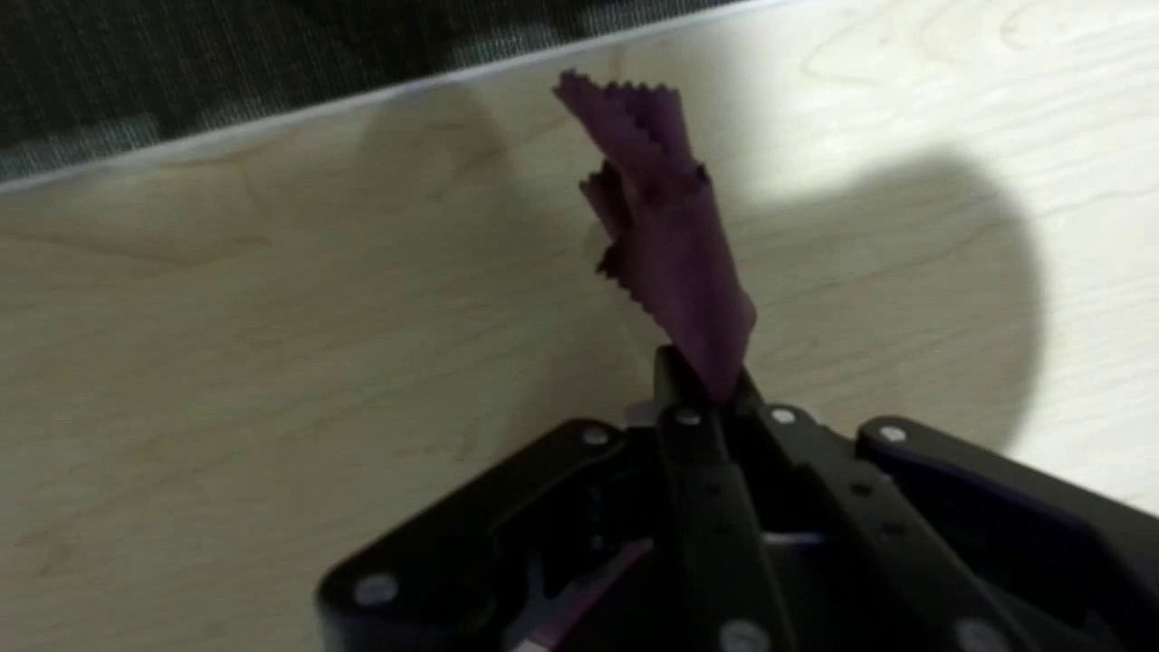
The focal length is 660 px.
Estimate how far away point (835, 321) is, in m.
0.204
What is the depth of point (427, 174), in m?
0.171
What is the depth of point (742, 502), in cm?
9.6
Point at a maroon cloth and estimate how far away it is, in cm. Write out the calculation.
Pixel: (678, 254)
Edges: (605, 85), (716, 403)
Span in pixels = sqrt((716 - 605)^2 + (403 - 85)^2) = 337 px
Real span: about 7.2 cm
Depth = focal length * real span / span in pixels = 660 * 7.2 / 337 = 14.1 cm
